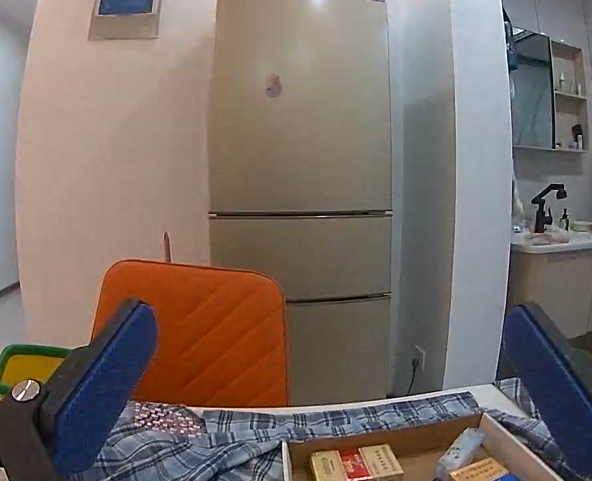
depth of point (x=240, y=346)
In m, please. Point (x=240, y=346) has a depth from the camera of 0.628 m.
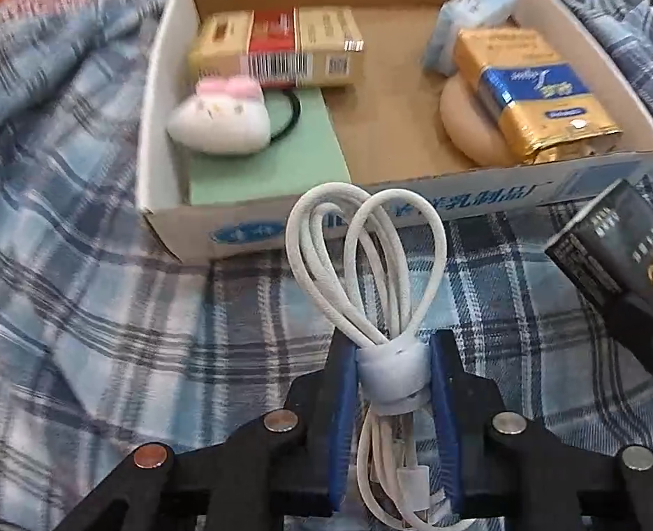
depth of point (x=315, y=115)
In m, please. Point (x=315, y=115) has a depth from the camera of 0.199 m.
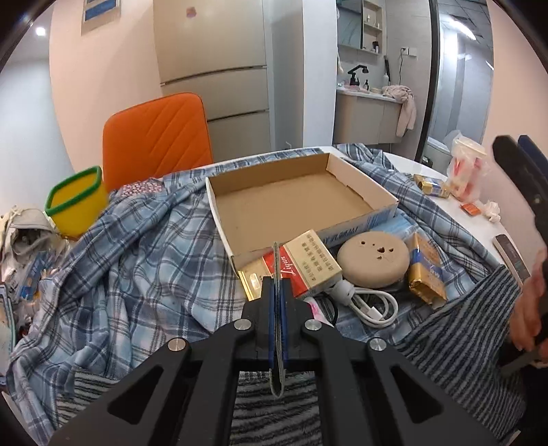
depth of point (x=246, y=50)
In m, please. Point (x=246, y=50) has a depth from the camera of 0.726 m.
